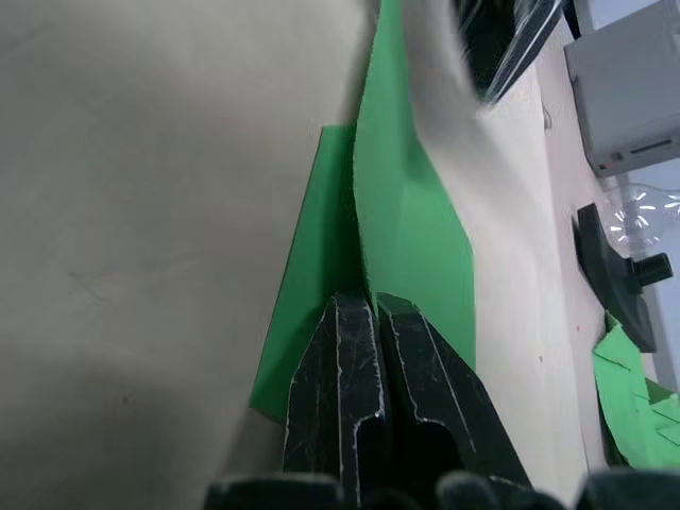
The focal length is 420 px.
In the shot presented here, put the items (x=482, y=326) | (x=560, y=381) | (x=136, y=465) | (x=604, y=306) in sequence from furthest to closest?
1. (x=604, y=306)
2. (x=560, y=381)
3. (x=482, y=326)
4. (x=136, y=465)

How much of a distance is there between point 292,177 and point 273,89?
2.1 cm

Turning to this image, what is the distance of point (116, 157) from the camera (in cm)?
6.5

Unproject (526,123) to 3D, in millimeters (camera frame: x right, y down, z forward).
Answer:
(126, -86, 278)

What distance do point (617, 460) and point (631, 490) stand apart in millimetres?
279

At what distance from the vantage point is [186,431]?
0.067 metres

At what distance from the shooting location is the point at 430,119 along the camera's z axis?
6.24 inches

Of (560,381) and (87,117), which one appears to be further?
(560,381)

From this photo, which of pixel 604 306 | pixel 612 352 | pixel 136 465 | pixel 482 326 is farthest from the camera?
pixel 604 306

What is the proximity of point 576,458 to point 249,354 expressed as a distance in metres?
0.201

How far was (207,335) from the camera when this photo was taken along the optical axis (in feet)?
0.235

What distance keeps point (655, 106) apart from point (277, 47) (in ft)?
1.457

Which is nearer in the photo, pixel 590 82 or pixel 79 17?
pixel 79 17

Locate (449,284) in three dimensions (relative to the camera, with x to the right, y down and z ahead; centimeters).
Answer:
(3.6, 1.0, 13.5)

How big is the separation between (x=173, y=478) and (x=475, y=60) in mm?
119

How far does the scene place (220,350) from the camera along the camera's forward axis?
73 millimetres

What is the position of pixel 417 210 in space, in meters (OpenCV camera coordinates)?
(0.024, -0.013, 0.130)

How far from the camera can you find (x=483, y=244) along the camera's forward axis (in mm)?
171

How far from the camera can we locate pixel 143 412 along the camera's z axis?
0.208 feet

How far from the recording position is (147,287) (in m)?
0.066

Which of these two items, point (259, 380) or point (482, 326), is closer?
point (259, 380)

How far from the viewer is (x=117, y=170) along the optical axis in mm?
65

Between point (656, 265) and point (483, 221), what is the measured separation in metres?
0.269
